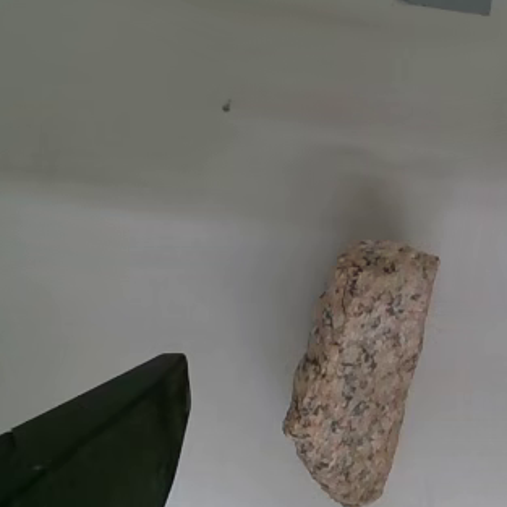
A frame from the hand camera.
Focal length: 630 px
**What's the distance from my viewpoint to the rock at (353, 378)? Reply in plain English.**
Looking through the camera, the rock at (353, 378) is about 0.134 m away.

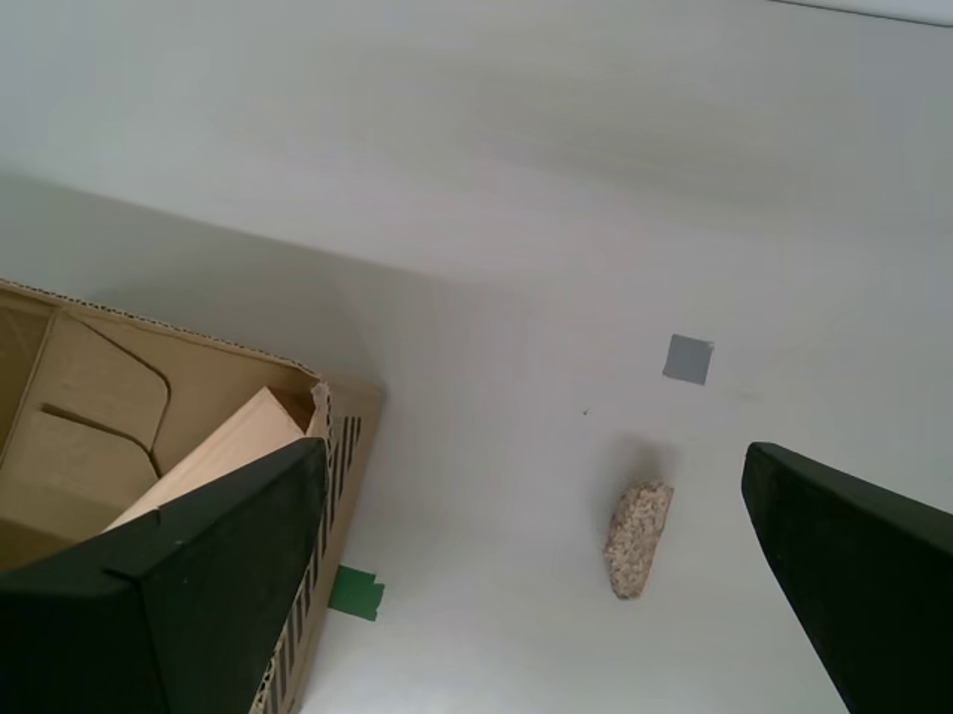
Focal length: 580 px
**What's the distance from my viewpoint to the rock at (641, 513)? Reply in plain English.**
Looking through the camera, the rock at (641, 513) is about 0.301 m away.

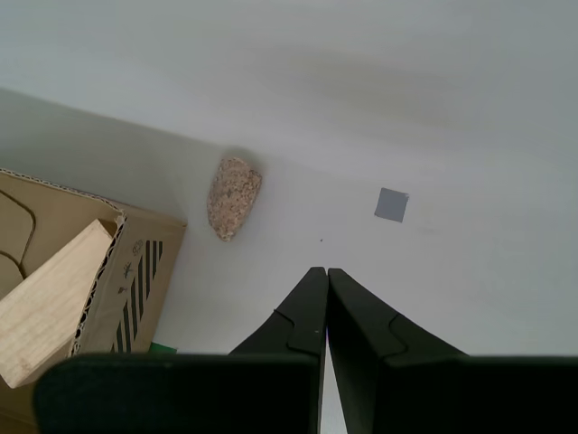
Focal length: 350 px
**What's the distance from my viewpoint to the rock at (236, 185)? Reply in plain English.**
Looking through the camera, the rock at (236, 185) is about 0.297 m away.

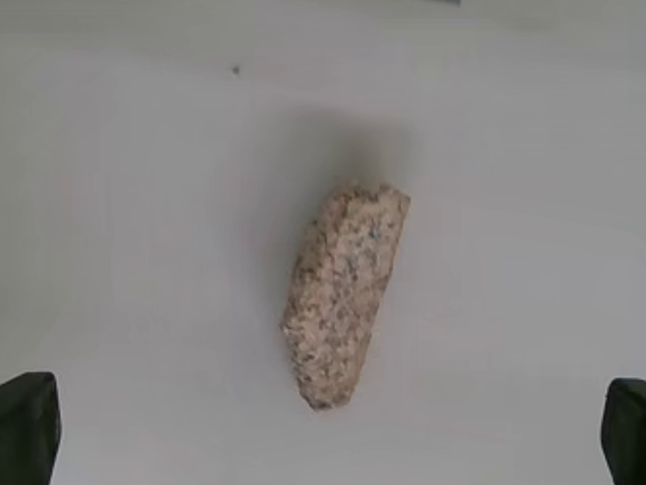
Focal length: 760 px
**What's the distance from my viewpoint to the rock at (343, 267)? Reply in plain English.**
Looking through the camera, the rock at (343, 267) is about 0.202 m away.

